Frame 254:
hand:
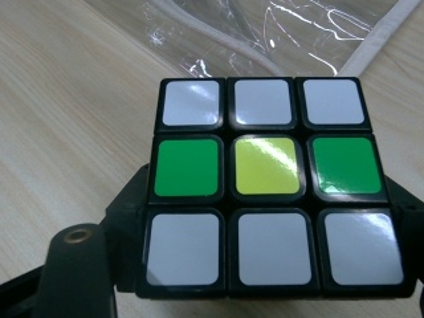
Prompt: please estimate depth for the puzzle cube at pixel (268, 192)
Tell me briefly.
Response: Approximately 71mm.

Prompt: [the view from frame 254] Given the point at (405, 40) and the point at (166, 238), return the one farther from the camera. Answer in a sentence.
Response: My answer is the point at (405, 40).

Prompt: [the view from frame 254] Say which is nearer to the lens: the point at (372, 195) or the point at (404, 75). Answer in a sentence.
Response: The closer one is the point at (372, 195).

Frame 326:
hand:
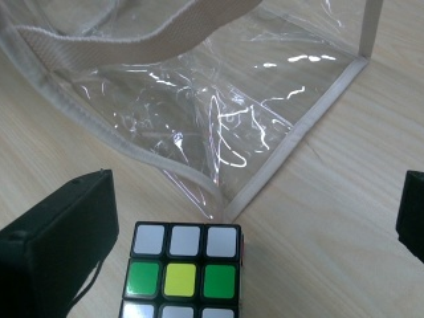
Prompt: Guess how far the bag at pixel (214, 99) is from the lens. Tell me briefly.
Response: Depth: 251mm.

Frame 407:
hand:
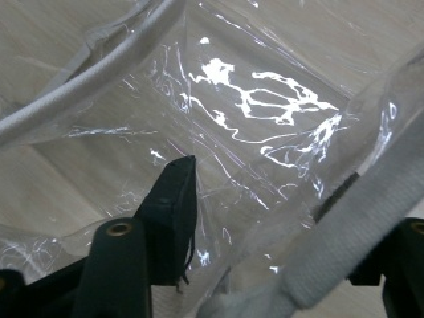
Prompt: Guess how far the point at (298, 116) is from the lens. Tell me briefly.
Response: Estimated at 228mm.

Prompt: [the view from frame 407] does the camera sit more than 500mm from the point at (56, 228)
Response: no

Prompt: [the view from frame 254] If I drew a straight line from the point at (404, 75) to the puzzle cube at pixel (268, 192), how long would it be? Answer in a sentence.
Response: They're about 143mm apart.

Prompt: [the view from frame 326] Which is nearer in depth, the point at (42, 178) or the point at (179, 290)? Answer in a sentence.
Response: The point at (179, 290) is closest.

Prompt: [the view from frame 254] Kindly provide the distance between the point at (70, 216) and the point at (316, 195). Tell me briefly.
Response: 117mm or so.

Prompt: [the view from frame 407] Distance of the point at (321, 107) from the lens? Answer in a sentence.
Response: It's roughly 228mm from the lens.

